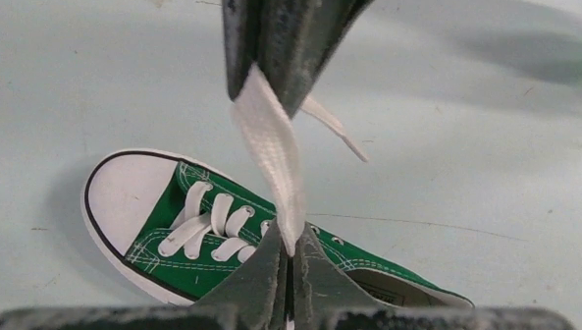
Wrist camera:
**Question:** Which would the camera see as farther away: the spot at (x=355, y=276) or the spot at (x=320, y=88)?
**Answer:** The spot at (x=320, y=88) is further.

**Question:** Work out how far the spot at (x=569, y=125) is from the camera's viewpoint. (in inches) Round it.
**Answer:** It's 15 in away.

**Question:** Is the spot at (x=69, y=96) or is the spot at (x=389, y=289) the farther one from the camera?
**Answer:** The farther one is the spot at (x=69, y=96).

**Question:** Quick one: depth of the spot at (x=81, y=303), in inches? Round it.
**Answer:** Roughly 11 in from the viewpoint.

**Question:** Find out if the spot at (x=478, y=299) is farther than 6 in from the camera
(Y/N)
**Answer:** Y

